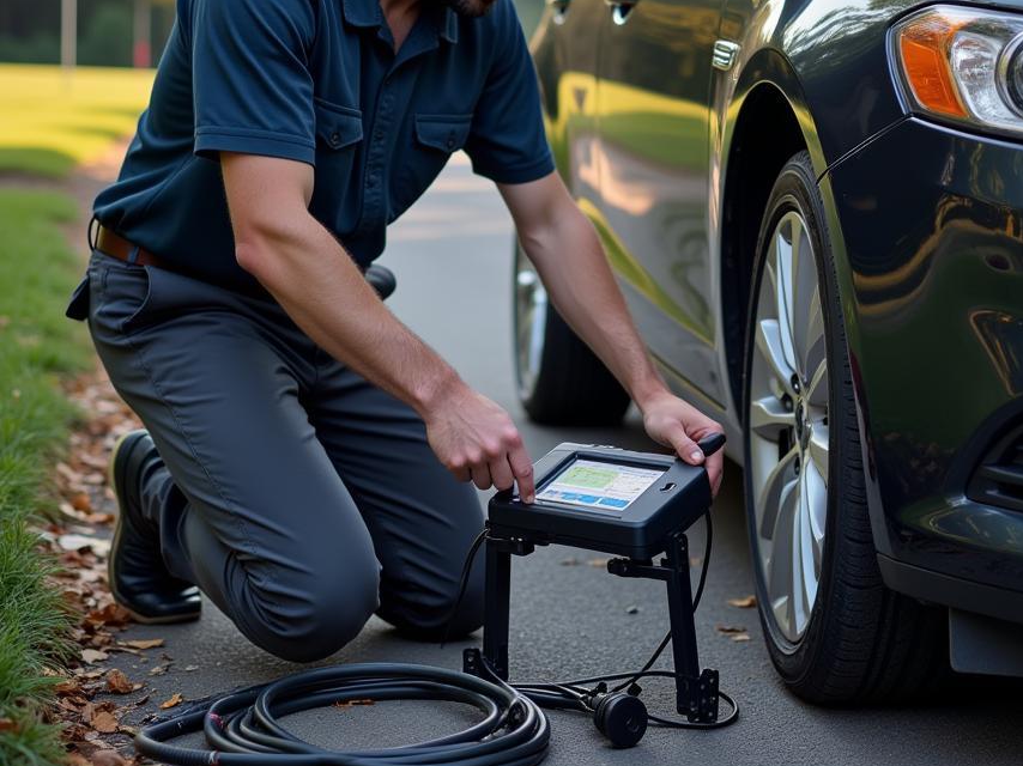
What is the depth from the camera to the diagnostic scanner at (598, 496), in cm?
310.4
